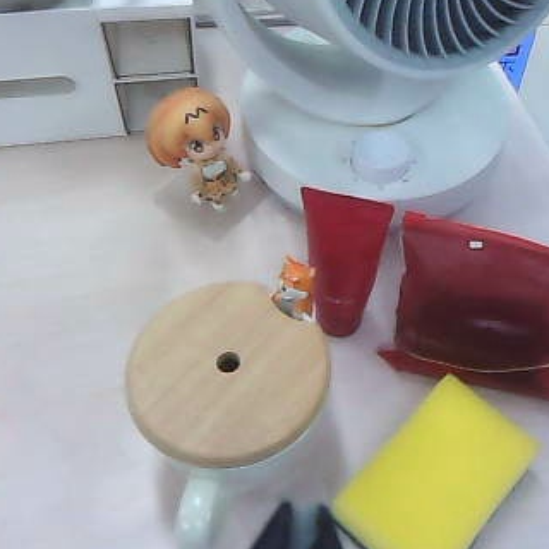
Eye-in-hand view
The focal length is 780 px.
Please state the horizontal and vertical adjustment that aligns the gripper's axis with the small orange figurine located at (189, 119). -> left: 11.6 centimeters / down: 11.9 centimeters
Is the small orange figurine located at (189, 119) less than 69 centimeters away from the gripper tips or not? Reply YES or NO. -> YES
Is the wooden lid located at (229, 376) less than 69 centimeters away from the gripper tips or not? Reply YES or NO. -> YES
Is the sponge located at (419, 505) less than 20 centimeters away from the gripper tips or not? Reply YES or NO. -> NO
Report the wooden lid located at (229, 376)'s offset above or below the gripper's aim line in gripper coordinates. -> down: 19.5 centimeters
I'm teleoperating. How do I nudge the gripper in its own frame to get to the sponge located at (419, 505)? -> right: 2.9 centimeters / down: 26.6 centimeters / forward: 22.1 centimeters
